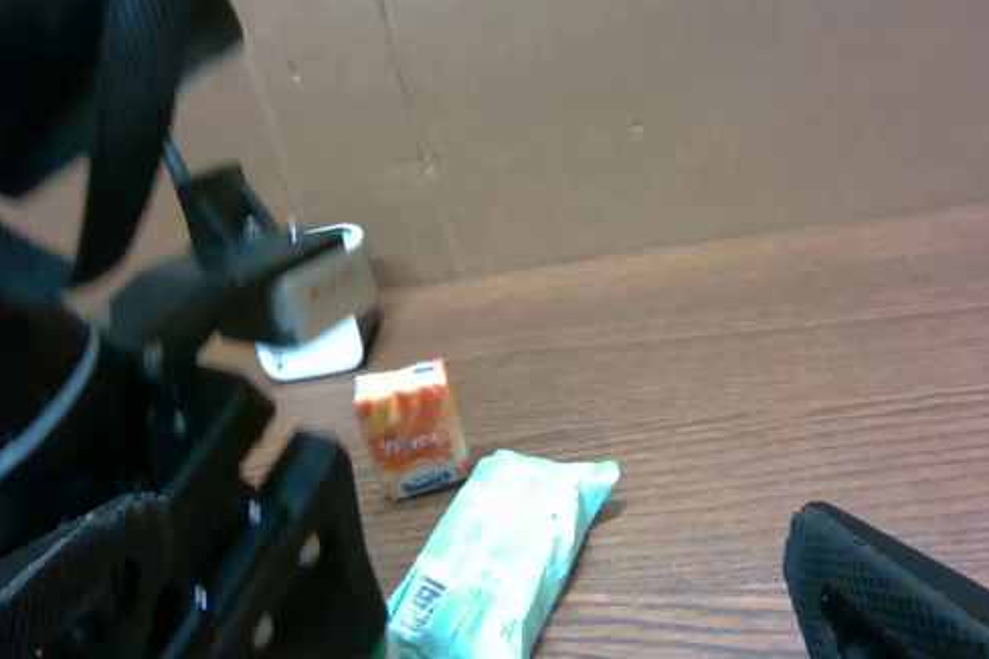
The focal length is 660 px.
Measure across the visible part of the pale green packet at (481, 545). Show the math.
Physical size ≈ 6.6 cm
Edge pixels: (439, 524), (560, 585)
Size in the image = √((560 − 439)² + (585 − 524)²) = 136 px
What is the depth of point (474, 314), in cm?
57.9
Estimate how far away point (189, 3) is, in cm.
12.4
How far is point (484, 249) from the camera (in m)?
0.644
